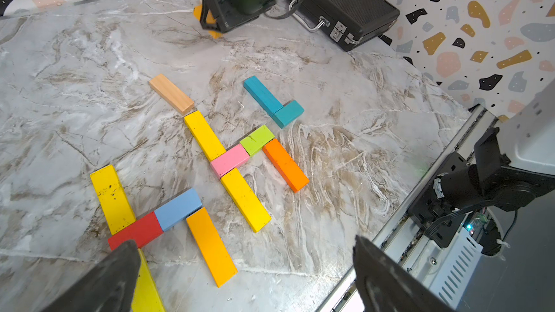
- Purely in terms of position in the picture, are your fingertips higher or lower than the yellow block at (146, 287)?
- higher
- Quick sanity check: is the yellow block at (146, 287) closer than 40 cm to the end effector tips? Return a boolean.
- true
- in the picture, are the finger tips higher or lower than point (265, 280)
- higher
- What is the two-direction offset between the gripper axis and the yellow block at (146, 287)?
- left by 11.7 cm / down by 18.5 cm
